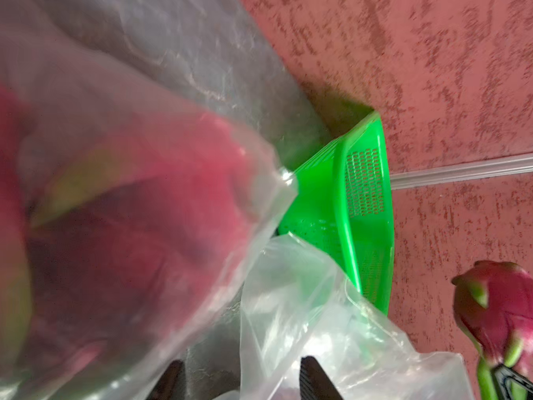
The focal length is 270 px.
[request] Does aligning the hand with the green basket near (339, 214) involve moving right?
(a) No
(b) Yes
[reply] b
[request] Does aligning the hand with the dragon fruit near (504, 313) involve moving right?
(a) No
(b) Yes
[reply] b
[request] How deep is the dragon fruit near (504, 313) relative to the fingertips, in the gripper's pointing direction?
(a) 9 cm
(b) 17 cm
[reply] b
